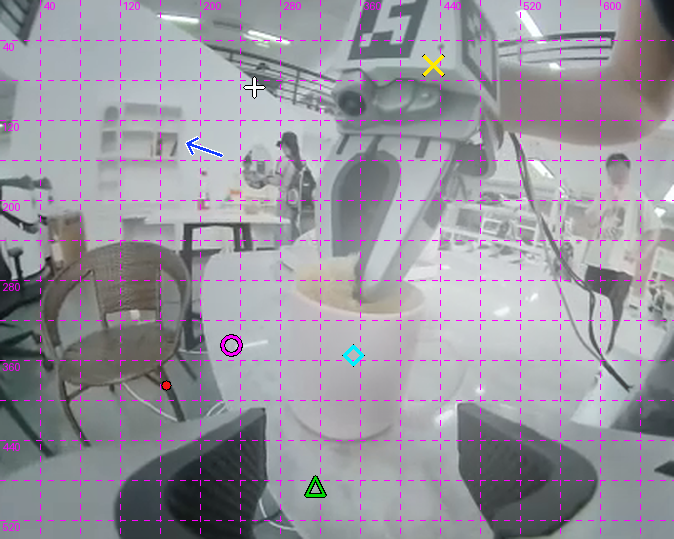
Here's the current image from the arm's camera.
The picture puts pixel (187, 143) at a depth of 2.660 metres.
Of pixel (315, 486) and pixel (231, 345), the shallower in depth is pixel (315, 486).
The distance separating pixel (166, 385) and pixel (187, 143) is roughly 3.008 metres.
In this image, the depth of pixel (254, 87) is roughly 2.918 metres.
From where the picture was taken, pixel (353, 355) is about 0.118 metres away.
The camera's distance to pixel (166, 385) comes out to 0.650 metres.
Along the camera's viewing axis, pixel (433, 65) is 0.094 metres out.
